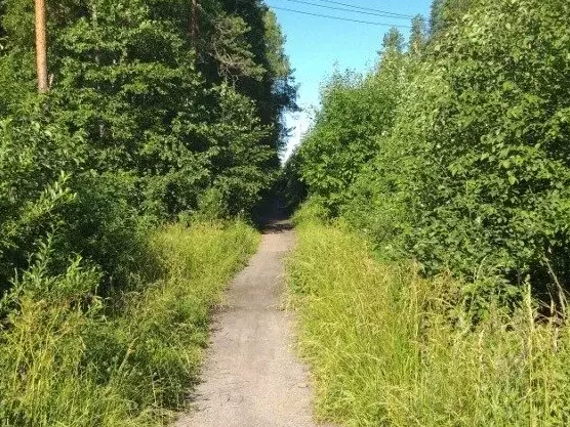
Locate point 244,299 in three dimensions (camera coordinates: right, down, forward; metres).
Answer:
(-0.69, 1.45, 10.63)

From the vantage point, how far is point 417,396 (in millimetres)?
4430

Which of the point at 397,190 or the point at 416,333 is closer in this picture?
the point at 416,333

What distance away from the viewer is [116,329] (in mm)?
6412

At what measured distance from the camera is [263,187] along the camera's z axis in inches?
870

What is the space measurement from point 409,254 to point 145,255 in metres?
4.82

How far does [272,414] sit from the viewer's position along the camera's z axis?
5.65 metres

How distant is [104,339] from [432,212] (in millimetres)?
3797

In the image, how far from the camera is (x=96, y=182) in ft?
30.9

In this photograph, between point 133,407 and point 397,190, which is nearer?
point 133,407

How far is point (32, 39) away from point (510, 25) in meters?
14.3

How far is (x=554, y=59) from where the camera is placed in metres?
5.67

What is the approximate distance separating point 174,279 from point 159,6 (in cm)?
1124

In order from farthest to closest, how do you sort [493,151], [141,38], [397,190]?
1. [141,38]
2. [397,190]
3. [493,151]

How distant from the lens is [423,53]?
8.52m

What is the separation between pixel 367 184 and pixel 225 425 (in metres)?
10.7

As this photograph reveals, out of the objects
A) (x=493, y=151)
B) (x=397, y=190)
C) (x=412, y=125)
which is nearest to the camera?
(x=493, y=151)

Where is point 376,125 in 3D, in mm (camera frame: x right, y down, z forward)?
(2801, -2703, 19451)

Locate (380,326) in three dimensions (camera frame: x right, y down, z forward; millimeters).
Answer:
(899, 1061, 5987)

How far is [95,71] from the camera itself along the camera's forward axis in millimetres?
15781

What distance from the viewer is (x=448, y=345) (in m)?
5.21

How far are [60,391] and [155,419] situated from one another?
3.11 ft

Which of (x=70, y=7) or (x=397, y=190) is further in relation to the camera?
(x=70, y=7)
